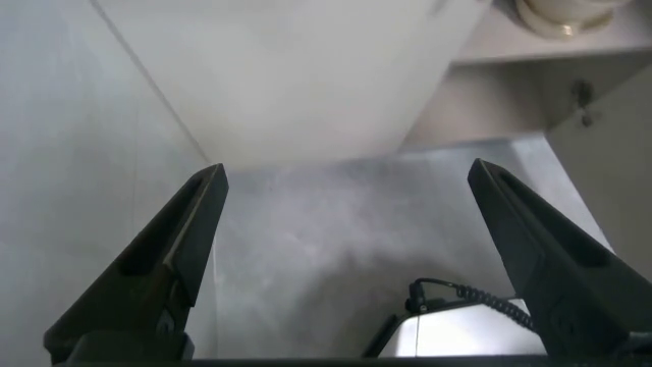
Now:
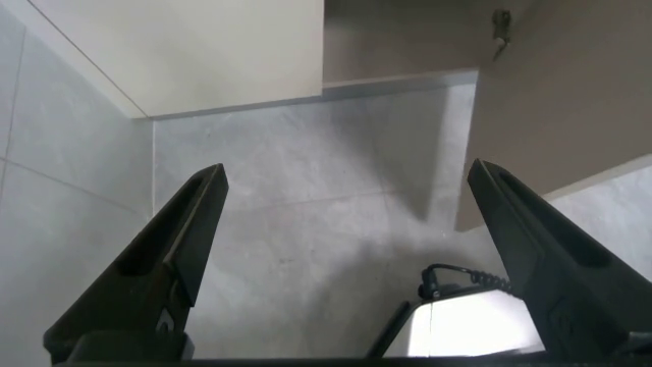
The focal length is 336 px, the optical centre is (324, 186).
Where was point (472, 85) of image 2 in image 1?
[530, 142]
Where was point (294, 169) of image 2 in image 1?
[359, 228]
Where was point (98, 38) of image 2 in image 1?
[207, 117]
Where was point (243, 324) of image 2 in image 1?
out of view
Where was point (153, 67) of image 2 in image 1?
[248, 140]
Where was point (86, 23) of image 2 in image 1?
[202, 106]
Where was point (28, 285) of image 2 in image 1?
out of view
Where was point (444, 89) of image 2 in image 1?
[503, 145]
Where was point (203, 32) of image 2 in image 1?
[315, 112]
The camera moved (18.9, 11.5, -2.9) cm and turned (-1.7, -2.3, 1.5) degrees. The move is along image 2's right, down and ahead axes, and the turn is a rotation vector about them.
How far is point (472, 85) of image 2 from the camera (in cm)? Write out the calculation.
Match in image 1: (530, 142)
Lens distortion: small
With the camera's turn undone = (530, 142) rotated by (1.7, 2.3, -1.5) degrees = (549, 125)
Parallax in x = 549 - 472 = 77 px
Pixels from centre = 549 - 324 = 225 px
Depth = (focal length · move right - pixels from centre · move ahead) / parallax = (336 · 18.9 - 225 · (-2.9)) / 77 = (6350.4 - (-652.5)) / 77 = 7002.9 / 77 = 90.9 cm
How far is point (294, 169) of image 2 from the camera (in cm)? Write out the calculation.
Match in image 1: (359, 228)
Lens distortion: small
With the camera's turn undone = (359, 228) rotated by (1.7, 2.3, -1.5) degrees = (374, 217)
Parallax in x = 374 - 294 = 80 px
Pixels from centre = 374 - 324 = 50 px
Depth = (focal length · move right - pixels from centre · move ahead) / parallax = (336 · 18.9 - 50 · (-2.9)) / 80 = (6350.4 - (-145)) / 80 = 6495.4 / 80 = 81.2 cm
